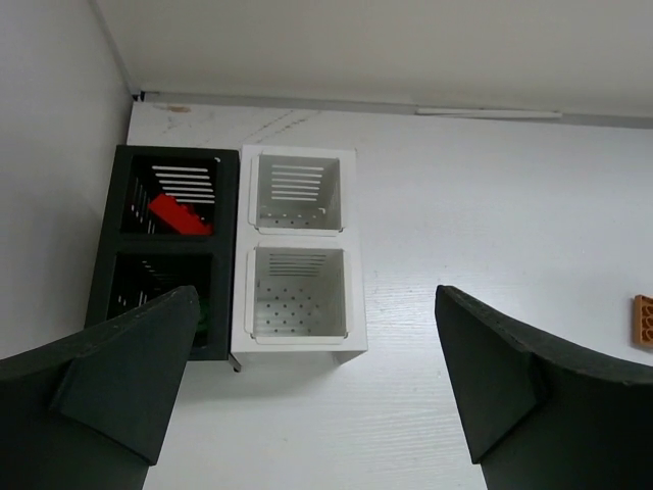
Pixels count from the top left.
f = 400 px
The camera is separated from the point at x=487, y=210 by 53.2 cm.
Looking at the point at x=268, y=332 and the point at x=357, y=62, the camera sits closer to the point at x=268, y=332.
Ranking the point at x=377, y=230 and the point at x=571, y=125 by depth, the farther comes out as the point at x=571, y=125.
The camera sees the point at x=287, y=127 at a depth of 53.7 cm.
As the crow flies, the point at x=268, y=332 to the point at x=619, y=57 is 57.8 cm.
